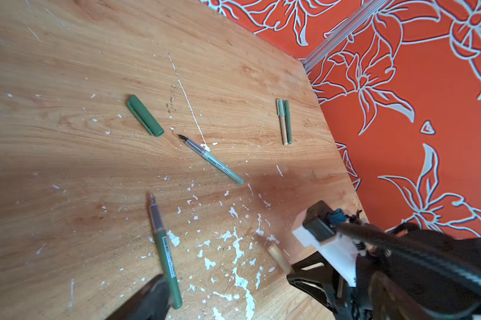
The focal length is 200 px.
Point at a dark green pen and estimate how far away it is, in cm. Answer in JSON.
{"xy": [163, 248], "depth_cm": 22.5}
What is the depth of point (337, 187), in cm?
61.5
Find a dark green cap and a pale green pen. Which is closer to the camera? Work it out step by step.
Dark green cap: at (144, 118), depth ~ 26.9 cm
Pale green pen: at (210, 159), depth ~ 31.7 cm
Depths: 26.9 < 31.7
Closer: dark green cap
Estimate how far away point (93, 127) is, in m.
0.23
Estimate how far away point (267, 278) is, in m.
0.32
